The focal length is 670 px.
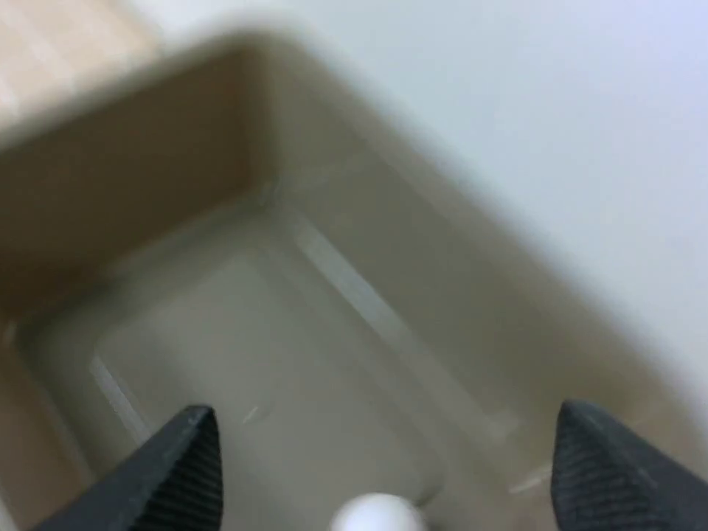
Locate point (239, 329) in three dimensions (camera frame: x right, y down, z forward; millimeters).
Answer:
(-61, 34, 359)

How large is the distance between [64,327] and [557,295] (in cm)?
25.1

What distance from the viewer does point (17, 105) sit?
444mm

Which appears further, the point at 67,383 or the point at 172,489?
the point at 67,383

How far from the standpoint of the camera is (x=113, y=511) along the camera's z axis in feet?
0.265

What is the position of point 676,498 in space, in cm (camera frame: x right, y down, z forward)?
(4.0, 2.9, 8.2)

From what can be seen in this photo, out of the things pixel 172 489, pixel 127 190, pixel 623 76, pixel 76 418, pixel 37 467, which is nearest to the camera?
pixel 172 489

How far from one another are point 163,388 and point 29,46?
0.286 m

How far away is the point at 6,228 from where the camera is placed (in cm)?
32.9

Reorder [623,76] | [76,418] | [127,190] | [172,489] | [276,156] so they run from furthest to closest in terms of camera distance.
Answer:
[276,156]
[127,190]
[76,418]
[623,76]
[172,489]

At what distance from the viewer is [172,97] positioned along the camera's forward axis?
1.140 feet

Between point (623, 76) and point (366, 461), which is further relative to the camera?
point (366, 461)

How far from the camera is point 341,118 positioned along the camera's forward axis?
33.2 cm

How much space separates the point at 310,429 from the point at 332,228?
0.372 feet

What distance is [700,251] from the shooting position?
0.769 ft

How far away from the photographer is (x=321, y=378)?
34.5cm

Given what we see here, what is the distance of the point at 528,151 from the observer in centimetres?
27.3

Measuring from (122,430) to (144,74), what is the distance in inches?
6.85

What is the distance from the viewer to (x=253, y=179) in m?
0.406

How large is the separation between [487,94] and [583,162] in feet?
0.163

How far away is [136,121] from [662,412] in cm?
27.5

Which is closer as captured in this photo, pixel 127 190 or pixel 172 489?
pixel 172 489

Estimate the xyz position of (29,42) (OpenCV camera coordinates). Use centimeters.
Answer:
(-22.7, -15.7, 48.0)
